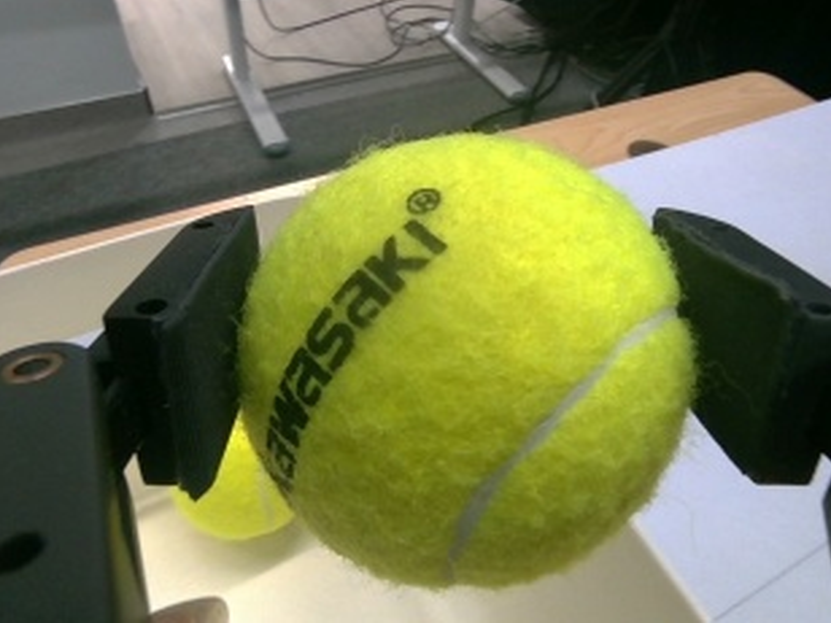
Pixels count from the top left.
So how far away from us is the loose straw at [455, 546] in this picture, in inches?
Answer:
I don't see the loose straw anywhere in the frame.
